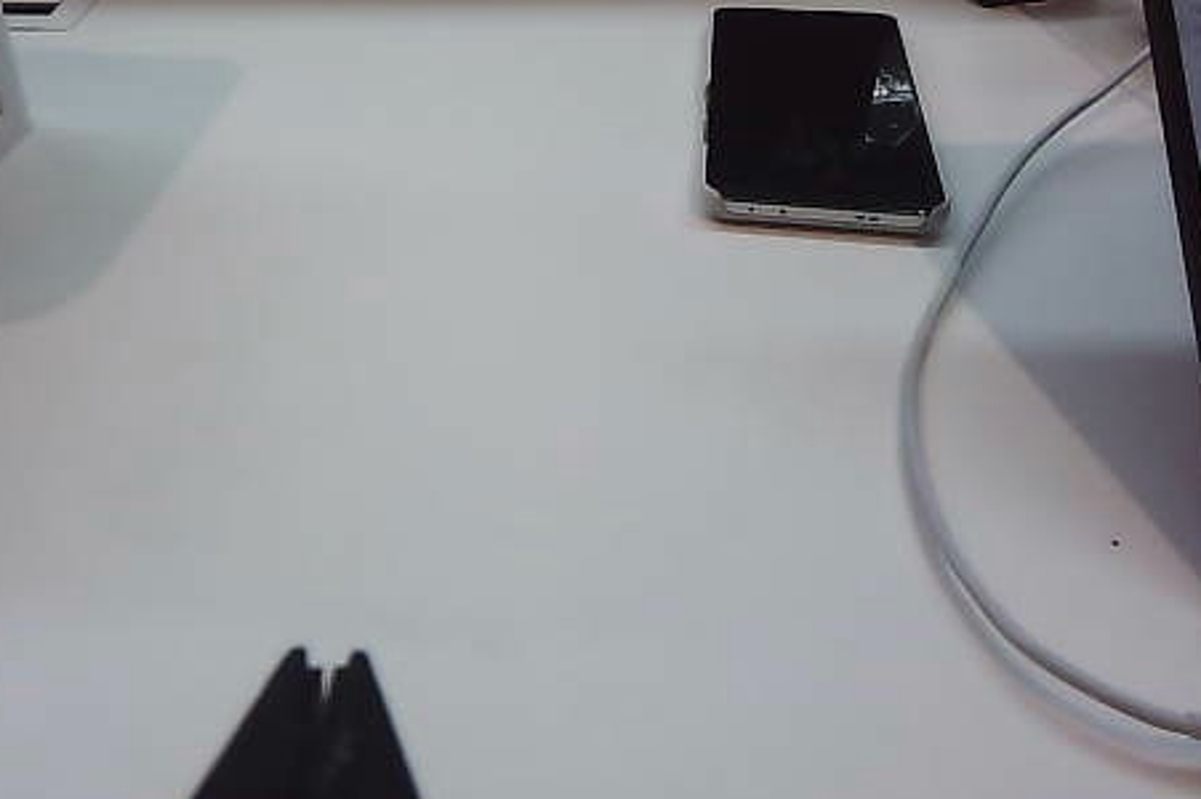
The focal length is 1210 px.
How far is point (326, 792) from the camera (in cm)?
8.8
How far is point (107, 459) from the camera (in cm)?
32.1
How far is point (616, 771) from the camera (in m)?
0.244
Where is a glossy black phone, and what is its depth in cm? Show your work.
Position in the image: (816, 121)
Opposite edges: (707, 116), (925, 124)
Apparent size = sqrt((925 - 707)**2 + (124 - 116)**2) = 218 px
Actual size ~ 7.7 cm
Distance = focal length * actual size / apparent size = 1210 * 7.7 / 218 = 42.7 cm
